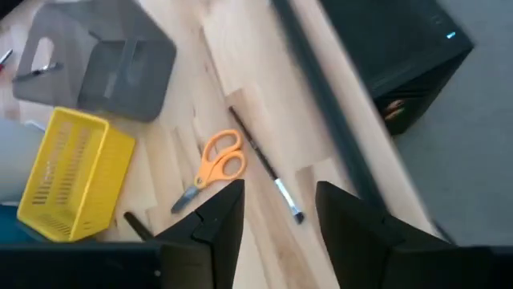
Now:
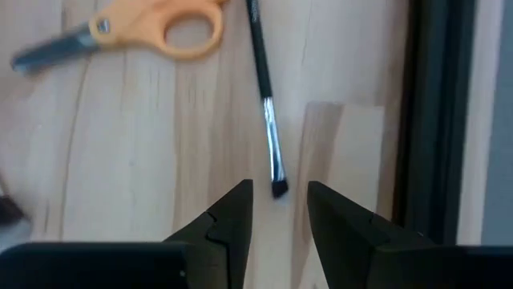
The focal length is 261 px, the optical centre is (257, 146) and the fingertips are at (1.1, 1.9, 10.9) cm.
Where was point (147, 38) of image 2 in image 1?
[217, 177]
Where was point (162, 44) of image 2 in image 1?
[223, 176]
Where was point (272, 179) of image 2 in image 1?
[293, 214]
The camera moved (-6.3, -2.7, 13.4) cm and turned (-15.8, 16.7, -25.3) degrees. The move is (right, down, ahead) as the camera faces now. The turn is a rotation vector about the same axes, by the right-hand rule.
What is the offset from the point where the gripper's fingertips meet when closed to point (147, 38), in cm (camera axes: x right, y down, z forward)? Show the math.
Same point in image 1: (217, 177)
Lens distortion: small
Corrected for the turn = (217, 177) rotated by (15.8, -16.7, 25.3) degrees = (140, 65)
Parallax in y = 65 - 38 = 27 px
Pixels from centre = 65 - 146 = -81 px
Depth = (focal length * move down - pixels from centre * move ahead) / parallax = (261 * (-2.7) - (-81) * 13.4) / 27 = (-704.7 - (-1085.4)) / 27 = 380.7 / 27 = 14.1 cm
Right of the camera = (x - centre x) * depth / focal length = (147 - 257) * 14.1 / 261 = -5.9 cm
Down from the camera = (y - centre y) * depth / focal length = (38 - 146) * 14.1 / 261 = -5.8 cm
From the fingertips = (right, down, depth) - fingertips = (-5.9, -5.8, 14.1) - (1.1, 1.9, 10.9) = (-7.0, -7.7, 3.2) cm
Between the fingers? no
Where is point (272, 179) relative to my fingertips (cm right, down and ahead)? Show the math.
Same point in image 1: (293, 214)
Lens distortion: small
Corrected for the turn = (293, 214) rotated by (15.8, -16.7, 25.3) degrees = (202, 135)
Parallax in x = 202 - 272 = -70 px
Pixels from centre = 202 - 257 = -55 px
Depth = (focal length * move right - pixels from centre * move ahead) / parallax = (261 * (-6.3) - (-55) * 13.4) / (-70) = (-1644.3 - (-737)) / (-70) = -907.3 / (-70) = 13.0 cm
Right of the camera = (x - centre x) * depth / focal length = (272 - 257) * 13.0 / 261 = 0.7 cm
Down from the camera = (y - centre y) * depth / focal length = (179 - 146) * 13.0 / 261 = 1.6 cm
From the fingertips = (right, down, depth) - fingertips = (0.7, 1.6, 13.0) - (1.1, 1.9, 10.9) = (-0.4, -0.3, 2.1) cm
Between the fingers? no
